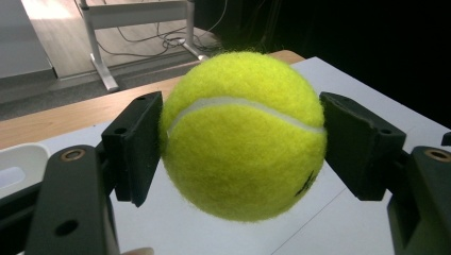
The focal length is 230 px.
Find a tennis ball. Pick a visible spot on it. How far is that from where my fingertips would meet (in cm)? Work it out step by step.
Where the fingertips would meet: at (235, 117), depth ≈ 10.8 cm
Tennis ball: at (243, 132), depth ≈ 7.8 cm
Ahead = object depth − fingertip depth = 7.8 − 10.8 = -3.0 cm
Right of the fingertips ≈ 0.1 cm
Down from the fingertips ≈ 0.6 cm
Distance = √(ahead² + right² + down²) = √((-3.0)² + 0.1² + 0.6²) = 3.1 cm
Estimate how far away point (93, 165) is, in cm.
6.8
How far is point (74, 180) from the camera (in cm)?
6.2
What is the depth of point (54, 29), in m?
2.108
